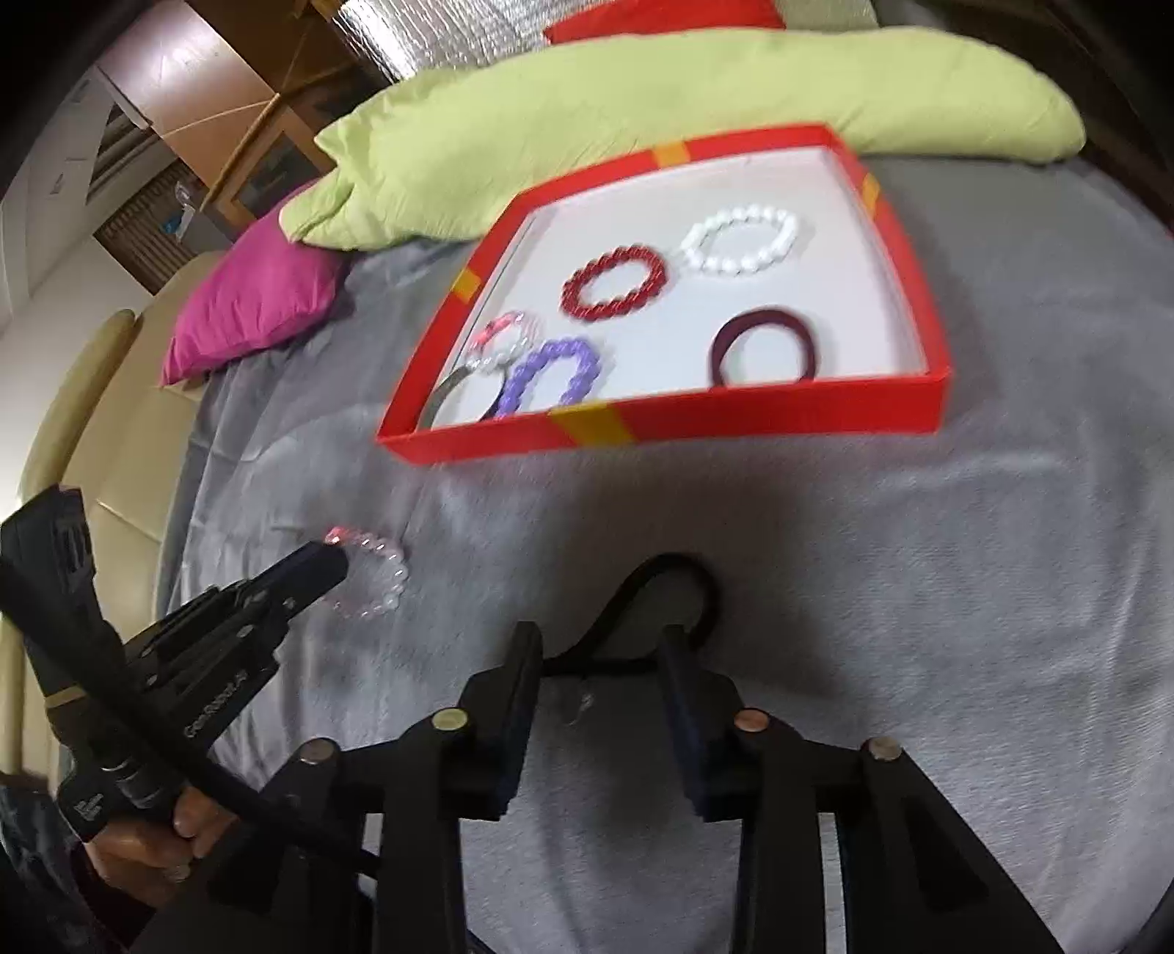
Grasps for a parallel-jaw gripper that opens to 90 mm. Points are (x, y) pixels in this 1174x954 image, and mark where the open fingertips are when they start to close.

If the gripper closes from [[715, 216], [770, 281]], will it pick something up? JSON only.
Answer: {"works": true}

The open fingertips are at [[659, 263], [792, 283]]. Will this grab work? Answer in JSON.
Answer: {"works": false, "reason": "blocked"}

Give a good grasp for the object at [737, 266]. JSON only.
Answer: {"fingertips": [[679, 246], [803, 259]]}

